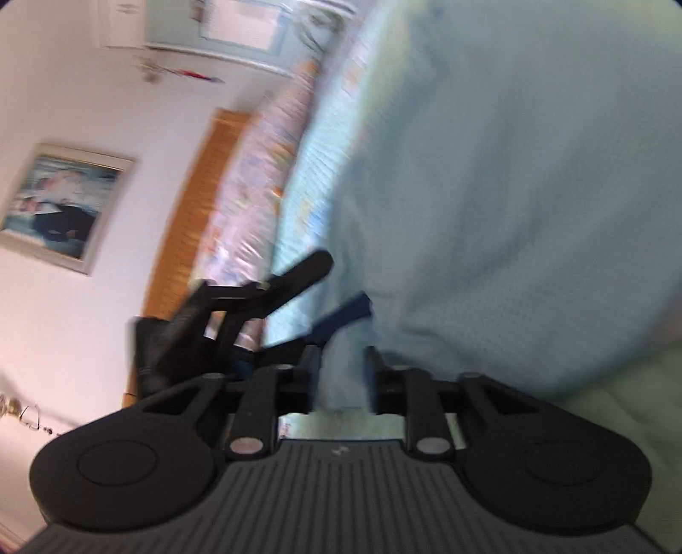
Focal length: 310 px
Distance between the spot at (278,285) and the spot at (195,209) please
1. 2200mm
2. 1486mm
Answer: 2
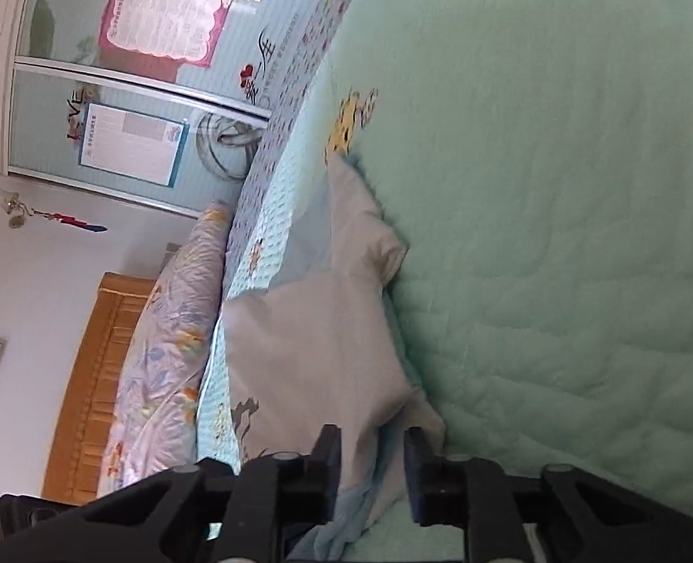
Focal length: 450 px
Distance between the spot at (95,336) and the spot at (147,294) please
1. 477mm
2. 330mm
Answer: 2
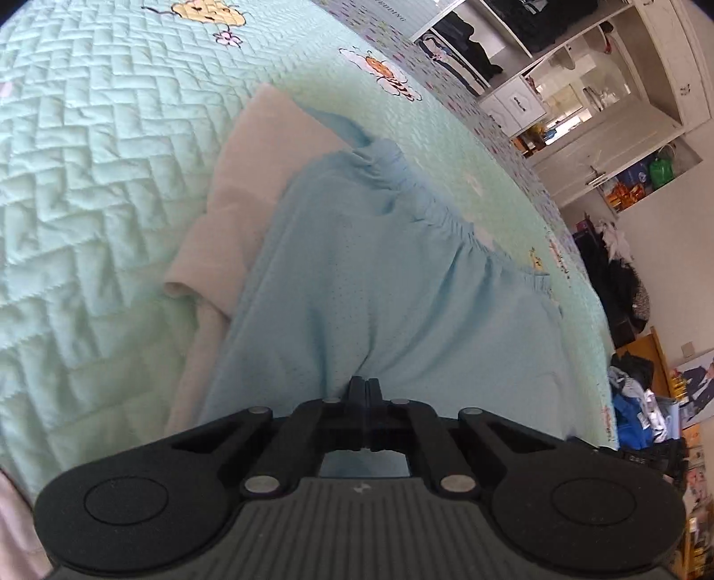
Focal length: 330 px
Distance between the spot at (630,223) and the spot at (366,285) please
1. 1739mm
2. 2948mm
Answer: 2
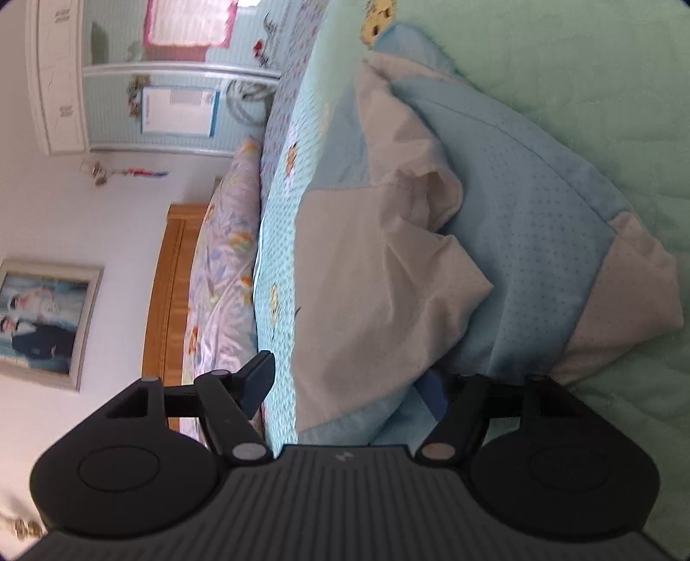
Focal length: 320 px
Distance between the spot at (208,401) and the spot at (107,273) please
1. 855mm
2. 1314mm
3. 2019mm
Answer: 3
